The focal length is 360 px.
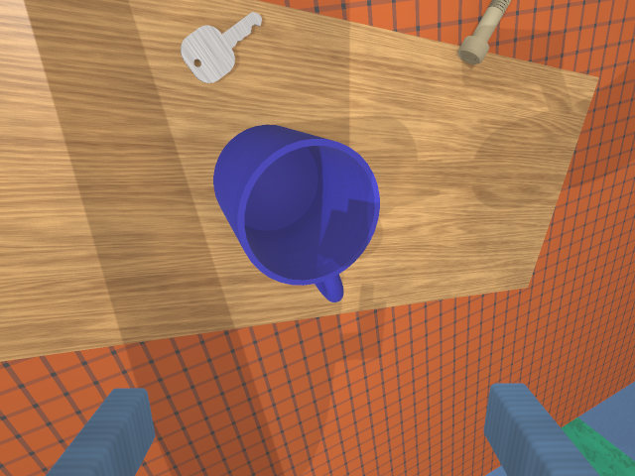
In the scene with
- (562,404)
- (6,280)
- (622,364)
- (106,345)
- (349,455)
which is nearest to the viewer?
(6,280)

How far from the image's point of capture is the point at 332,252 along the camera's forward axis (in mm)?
201

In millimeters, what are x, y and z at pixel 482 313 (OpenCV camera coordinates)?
(177, 81, 382)

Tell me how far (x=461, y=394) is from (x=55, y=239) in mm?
429

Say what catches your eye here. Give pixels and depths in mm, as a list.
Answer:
- bolt [482, 33]: 244 mm
- mug [298, 204]: 247 mm
- key [215, 48]: 196 mm

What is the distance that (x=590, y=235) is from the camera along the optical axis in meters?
0.409

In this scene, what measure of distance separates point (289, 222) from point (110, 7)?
5.94 inches

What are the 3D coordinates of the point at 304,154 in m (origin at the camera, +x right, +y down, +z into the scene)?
(-0.009, -0.055, 0.236)

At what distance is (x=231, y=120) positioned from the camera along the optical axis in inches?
8.47

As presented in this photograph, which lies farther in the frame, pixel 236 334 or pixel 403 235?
pixel 403 235

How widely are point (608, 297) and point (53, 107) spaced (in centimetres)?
61.8

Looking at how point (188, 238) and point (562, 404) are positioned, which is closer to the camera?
point (188, 238)

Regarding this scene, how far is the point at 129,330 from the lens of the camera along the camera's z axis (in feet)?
0.776

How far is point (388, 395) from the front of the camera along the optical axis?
36.9 centimetres

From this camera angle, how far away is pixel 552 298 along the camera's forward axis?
0.424m

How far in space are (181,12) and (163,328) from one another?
193 millimetres

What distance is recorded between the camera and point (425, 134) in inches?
10.70

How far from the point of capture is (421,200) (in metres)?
0.293
